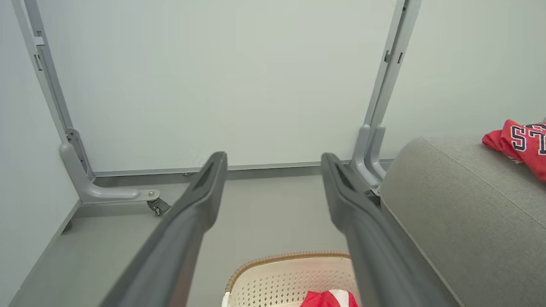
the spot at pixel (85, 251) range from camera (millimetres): 602
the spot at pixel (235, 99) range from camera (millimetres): 729
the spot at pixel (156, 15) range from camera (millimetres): 571
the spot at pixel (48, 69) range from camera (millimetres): 563
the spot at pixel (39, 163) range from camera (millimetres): 488
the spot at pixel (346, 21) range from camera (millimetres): 682
